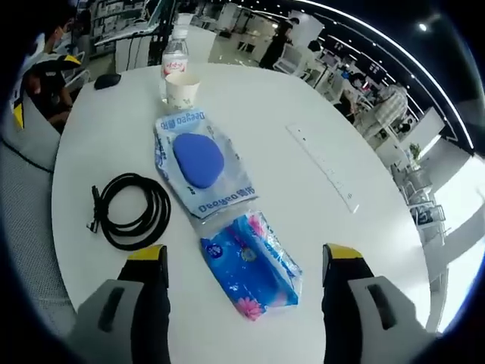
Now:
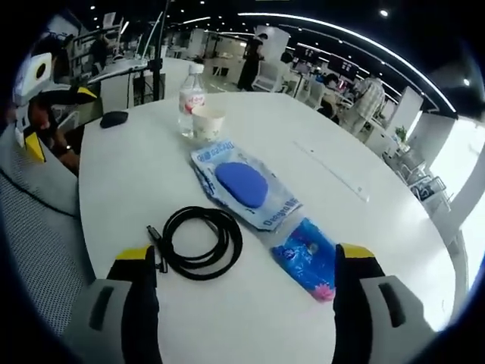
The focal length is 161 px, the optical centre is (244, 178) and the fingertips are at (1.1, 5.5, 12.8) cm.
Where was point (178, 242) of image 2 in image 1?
[113, 207]
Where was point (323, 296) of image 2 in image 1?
[248, 313]
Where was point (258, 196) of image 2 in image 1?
[208, 175]
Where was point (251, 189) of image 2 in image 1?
[204, 166]
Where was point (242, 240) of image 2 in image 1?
[169, 219]
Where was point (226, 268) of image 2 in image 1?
[145, 243]
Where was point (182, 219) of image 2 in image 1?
[123, 185]
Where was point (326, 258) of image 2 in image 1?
[262, 271]
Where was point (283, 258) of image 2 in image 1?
[208, 255]
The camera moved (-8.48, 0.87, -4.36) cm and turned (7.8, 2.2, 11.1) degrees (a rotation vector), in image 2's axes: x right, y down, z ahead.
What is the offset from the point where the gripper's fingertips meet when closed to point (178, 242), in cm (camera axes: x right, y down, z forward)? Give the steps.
In image 1: (113, 207)
Lens distortion: too large to triangulate
Estimated depth: about 19.6 cm
Right of the camera: about -9.2 cm
Down from the camera: about 8.7 cm
Offset = (right, down, depth) - fingertips = (-9.2, 8.7, 19.6) - (1.1, 5.5, 12.8) = (-10.3, 3.2, 6.8) cm
Between the fingers? no
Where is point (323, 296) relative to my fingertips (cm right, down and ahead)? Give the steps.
In image 1: (248, 313)
Lens distortion: large, but it mostly cancels out here
Corrected for the turn = (248, 313) rotated by (-7.8, -2.2, -11.1) degrees = (274, 351)
Parallax in y = 351 - 296 = 55 px
Pixels from centre = 351 - 178 = 173 px
Depth = (focal length * move down - pixels from centre * move ahead) / parallax = (161 * 0.87 - 173 * (-4.36)) / 55 = (140.07 - (-754.28)) / 55 = 894.35 / 55 = 16.3 cm
Right of the camera: about 11.3 cm
Down from the camera: about 16.7 cm
Offset = (right, down, depth) - fingertips = (11.3, 16.7, 16.3) - (1.1, 5.5, 12.8) = (10.2, 11.2, 3.5) cm
Between the fingers? no
